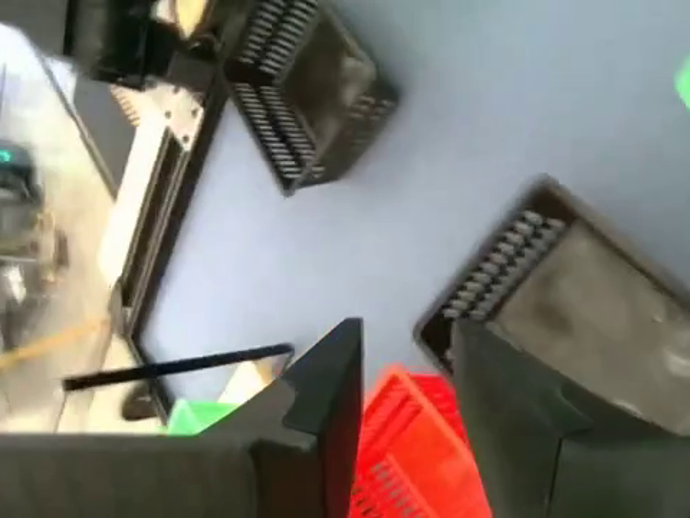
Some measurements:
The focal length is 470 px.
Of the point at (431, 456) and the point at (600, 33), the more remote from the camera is the point at (431, 456).
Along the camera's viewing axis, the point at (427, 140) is 31.0 centimetres out.
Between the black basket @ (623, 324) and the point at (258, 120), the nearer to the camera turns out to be the black basket @ (623, 324).
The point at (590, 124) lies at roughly 23.8 centimetres from the camera.
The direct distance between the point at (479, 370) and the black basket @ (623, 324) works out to 18.2 centimetres.
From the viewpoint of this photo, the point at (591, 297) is 23.9 centimetres away.
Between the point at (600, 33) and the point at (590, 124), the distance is 4.6 centimetres.
